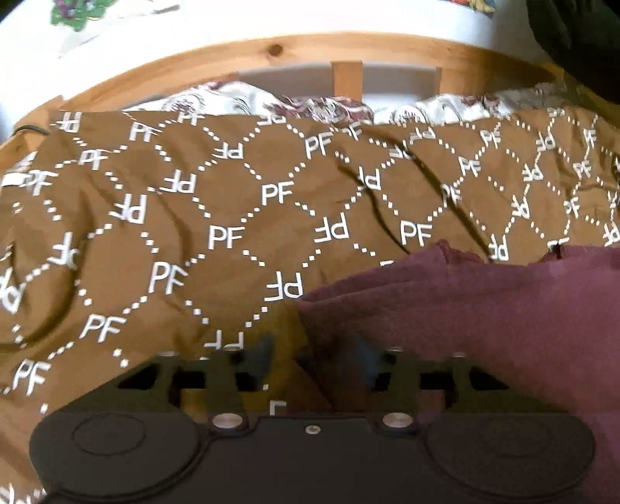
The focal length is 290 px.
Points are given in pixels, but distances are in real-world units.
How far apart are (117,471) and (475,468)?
0.07 m

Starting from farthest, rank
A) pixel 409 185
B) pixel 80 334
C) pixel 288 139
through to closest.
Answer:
pixel 288 139 > pixel 409 185 > pixel 80 334

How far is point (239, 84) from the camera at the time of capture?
0.34m

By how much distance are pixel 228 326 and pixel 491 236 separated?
25.2 centimetres

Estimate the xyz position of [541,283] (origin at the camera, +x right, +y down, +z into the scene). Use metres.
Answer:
(0.213, 0.016, 0.210)

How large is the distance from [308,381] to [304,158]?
22.1 centimetres

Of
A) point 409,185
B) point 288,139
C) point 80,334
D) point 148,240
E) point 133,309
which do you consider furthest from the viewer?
point 288,139

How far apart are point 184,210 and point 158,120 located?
0.401 ft

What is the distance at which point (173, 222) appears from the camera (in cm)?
22.2

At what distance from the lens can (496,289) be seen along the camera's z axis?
0.21m

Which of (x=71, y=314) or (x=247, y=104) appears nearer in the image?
(x=71, y=314)

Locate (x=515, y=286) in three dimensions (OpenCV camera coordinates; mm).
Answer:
(178, 17, 211)

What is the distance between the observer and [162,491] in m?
0.04

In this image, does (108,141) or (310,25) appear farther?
(310,25)

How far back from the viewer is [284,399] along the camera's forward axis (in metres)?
0.18

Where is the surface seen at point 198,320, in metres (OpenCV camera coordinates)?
(-0.085, 0.039, 0.198)

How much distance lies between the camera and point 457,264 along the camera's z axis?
0.720ft

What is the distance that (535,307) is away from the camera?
0.20 m

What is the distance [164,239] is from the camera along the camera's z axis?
0.21 meters

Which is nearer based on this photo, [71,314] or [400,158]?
[71,314]

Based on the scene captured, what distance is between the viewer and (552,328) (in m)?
0.18

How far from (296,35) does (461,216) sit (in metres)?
0.32

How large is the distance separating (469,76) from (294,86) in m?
0.30
